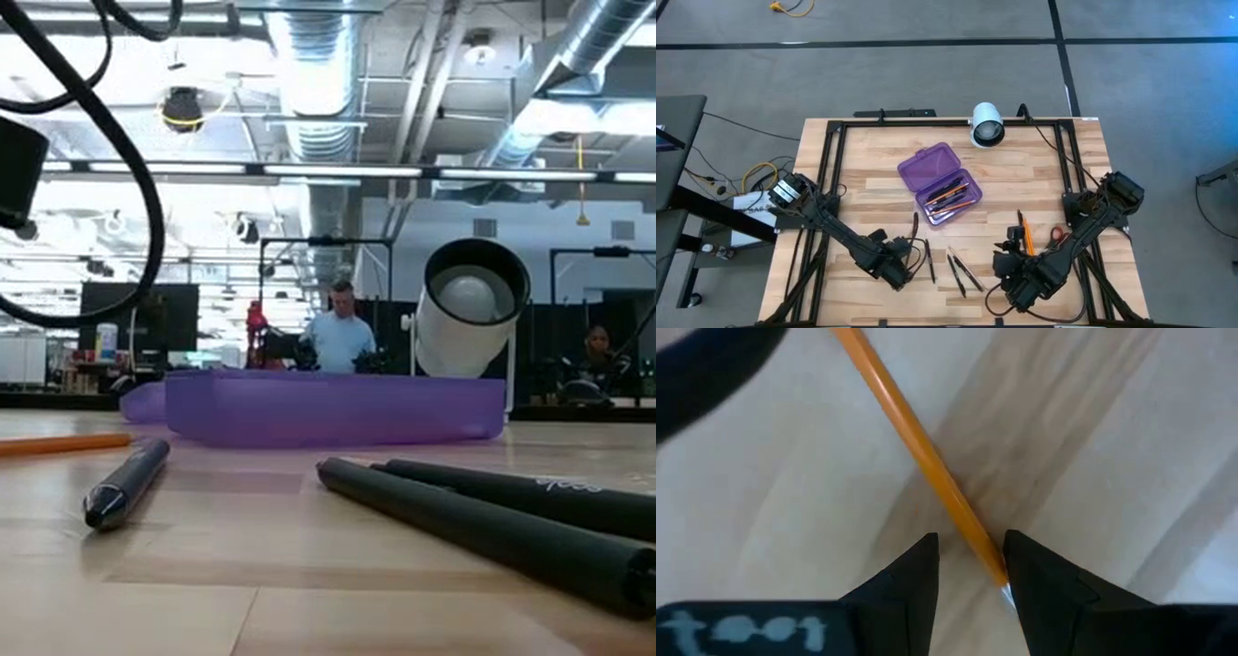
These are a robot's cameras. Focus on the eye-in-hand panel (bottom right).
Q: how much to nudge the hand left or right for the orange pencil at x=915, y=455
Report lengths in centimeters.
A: Left 2.2 cm.
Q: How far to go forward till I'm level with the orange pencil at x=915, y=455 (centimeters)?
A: 0.6 cm.
